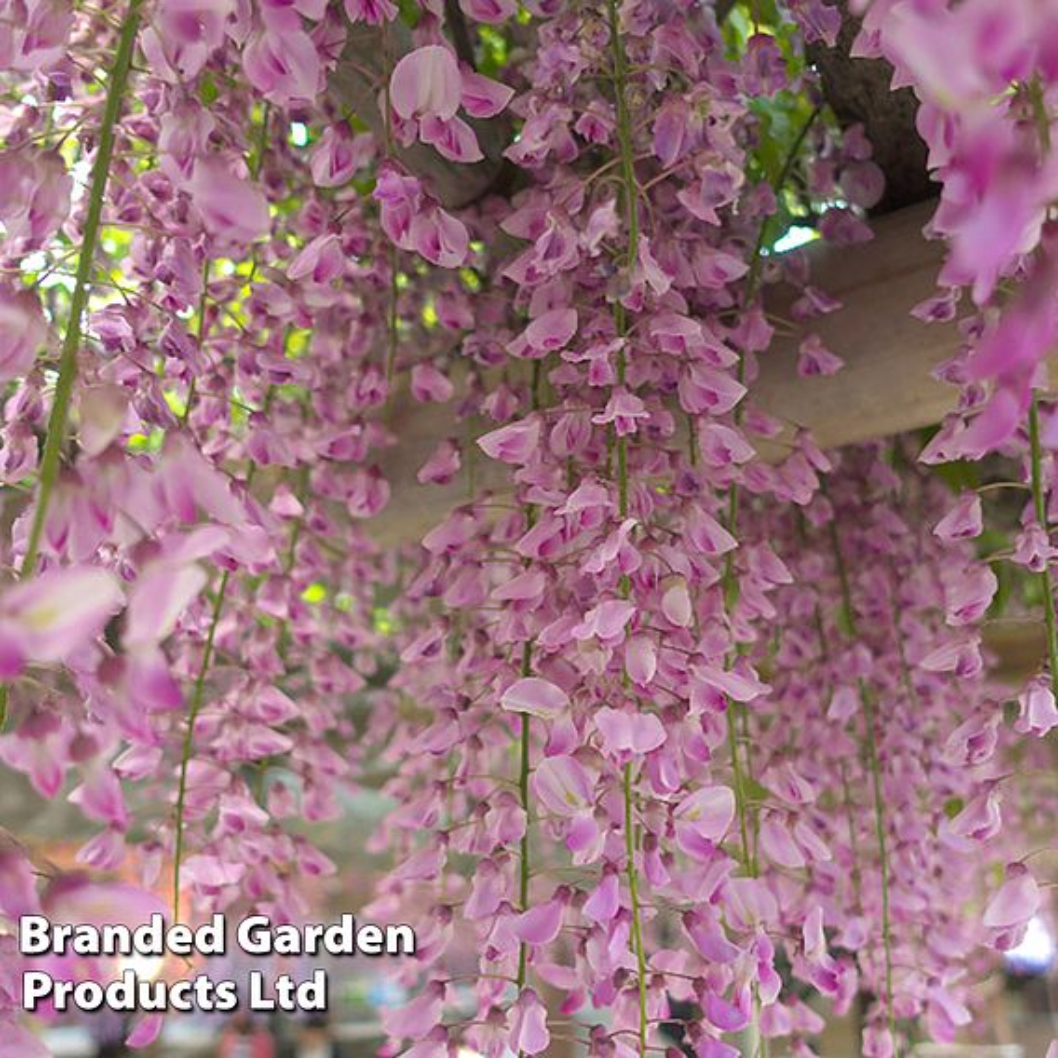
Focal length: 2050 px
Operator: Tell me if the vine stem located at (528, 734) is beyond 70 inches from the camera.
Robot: no
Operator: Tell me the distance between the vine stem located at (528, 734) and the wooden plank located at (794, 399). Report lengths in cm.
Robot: 28.1 centimeters
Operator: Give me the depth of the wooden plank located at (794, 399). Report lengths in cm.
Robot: 114.0 centimeters
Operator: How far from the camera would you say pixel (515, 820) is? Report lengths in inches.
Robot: 36.7 inches
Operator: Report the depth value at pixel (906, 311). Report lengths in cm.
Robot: 110.8 centimeters
